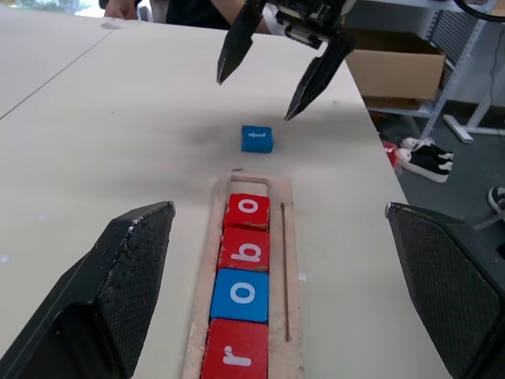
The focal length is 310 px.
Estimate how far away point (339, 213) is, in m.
0.246
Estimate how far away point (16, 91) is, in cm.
34.4
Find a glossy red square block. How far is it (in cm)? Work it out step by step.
Pixel: (237, 343)
Opposite edges: (206, 348), (267, 352)
Apparent size = sqrt((267 - 206)^2 + (352 - 348)^2) = 61 px
True size: about 3.1 cm
Depth = focal length * true size / apparent size = 310 * 3.1 / 61 = 15.8 cm
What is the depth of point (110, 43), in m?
0.482
